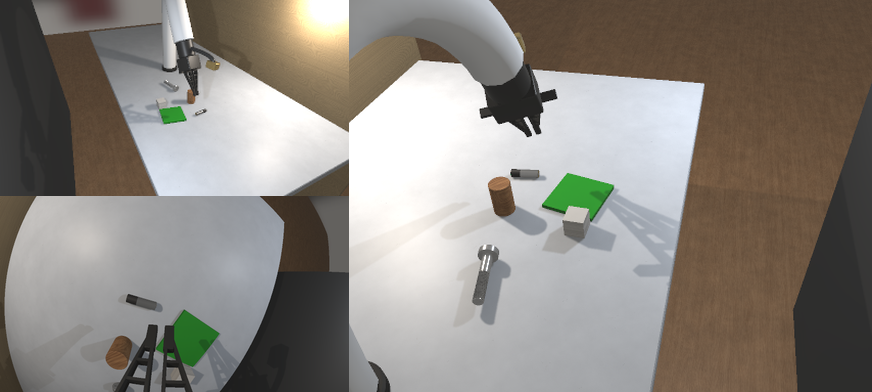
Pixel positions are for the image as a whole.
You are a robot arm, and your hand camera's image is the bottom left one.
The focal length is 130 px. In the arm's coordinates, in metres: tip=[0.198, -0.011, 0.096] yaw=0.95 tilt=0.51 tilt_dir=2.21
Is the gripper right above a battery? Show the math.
Battery: at (141, 301)
Where the gripper would land: (157, 307)
Offset right in the image ≈ -0.026 m
Offset up in the image ≈ 0.012 m
Image right, in the arm's axes = (cos(yaw), sin(yaw)) = (cos(0.95), sin(0.95)) = (0.582, 0.813)
Image up, in the arm's axes = (-sin(yaw), cos(yaw)) = (-0.813, 0.582)
Move = offset right × image right + offset up × image up = -0.026 × (0.582, 0.813) + 0.012 × (-0.813, 0.582) = (-0.025, -0.014) m
Target = tip + move = (0.198, -0.011) + (-0.025, -0.014) = (0.173, -0.025) m
Length of the move = √((-0.025)² + (-0.014)²) = 0.029 m
Lined up (within 0.02 m)? 0.029 ≥ 0.02, so no
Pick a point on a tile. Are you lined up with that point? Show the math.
Tile: at (191, 338)
Where the gripper would land: (157, 307)
Offset right in the image ≈ 0.063 m
Offset up in the image ≈ -0.059 m
Image right, in the arm's axes = (cos(yaw), sin(yaw)) = (cos(0.95), sin(0.95)) = (0.582, 0.813)
Image up, in the arm's axes = (-sin(yaw), cos(yaw)) = (-0.813, 0.582)
Move = offset right × image right + offset up × image up = 0.063 × (0.582, 0.813) + (-0.059) × (-0.813, 0.582) = (0.085, 0.017) m
Target = tip + move = (0.198, -0.011) + (0.085, 0.017) = (0.283, 0.006) m
Length of the move = √(0.085² + 0.017²) = 0.087 m
Lined up (within 0.02 m)? 0.087 ≥ 0.02, so no
